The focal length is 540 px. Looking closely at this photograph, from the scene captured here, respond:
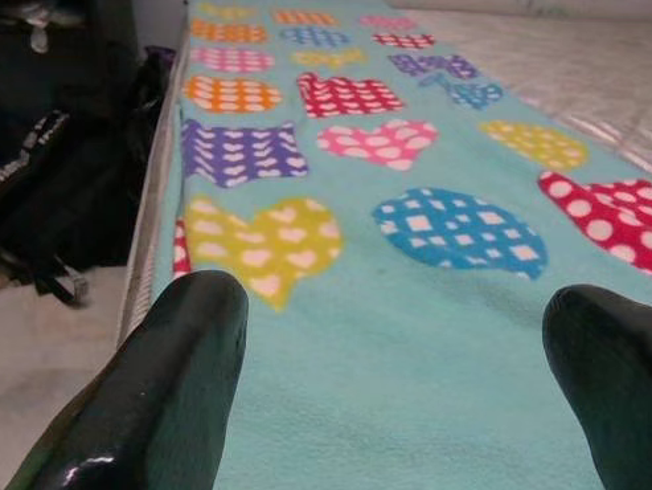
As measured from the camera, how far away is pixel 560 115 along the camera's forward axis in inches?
27.83

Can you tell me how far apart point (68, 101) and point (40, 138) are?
0.09 meters

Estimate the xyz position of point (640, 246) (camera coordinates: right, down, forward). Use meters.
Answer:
(0.242, 0.001, 0.396)

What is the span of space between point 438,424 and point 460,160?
12.99 inches

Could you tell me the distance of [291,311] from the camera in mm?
317

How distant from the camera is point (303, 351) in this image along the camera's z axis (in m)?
0.29

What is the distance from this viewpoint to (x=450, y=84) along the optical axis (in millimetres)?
781

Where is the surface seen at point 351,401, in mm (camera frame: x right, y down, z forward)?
(12, 76, 259)

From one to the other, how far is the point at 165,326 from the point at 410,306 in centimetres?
26.0

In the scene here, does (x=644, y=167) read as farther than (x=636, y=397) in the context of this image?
Yes

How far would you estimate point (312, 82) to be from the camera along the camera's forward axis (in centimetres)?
73.8

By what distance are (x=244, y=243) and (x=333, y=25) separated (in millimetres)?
830

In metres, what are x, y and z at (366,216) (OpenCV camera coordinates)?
(0.032, -0.022, 0.416)

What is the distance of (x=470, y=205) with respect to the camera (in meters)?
0.44

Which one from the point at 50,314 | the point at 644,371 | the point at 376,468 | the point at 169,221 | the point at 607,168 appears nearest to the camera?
the point at 644,371

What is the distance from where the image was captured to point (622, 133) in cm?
66.3

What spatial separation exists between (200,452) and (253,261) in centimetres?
28.4

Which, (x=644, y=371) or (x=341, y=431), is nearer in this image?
(x=644, y=371)

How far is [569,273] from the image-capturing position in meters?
0.36

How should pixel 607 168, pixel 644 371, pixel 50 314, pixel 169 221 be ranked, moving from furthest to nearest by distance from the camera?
1. pixel 50 314
2. pixel 607 168
3. pixel 169 221
4. pixel 644 371

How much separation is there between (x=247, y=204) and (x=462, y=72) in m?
0.57

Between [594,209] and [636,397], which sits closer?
[636,397]

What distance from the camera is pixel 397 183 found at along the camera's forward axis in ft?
1.55
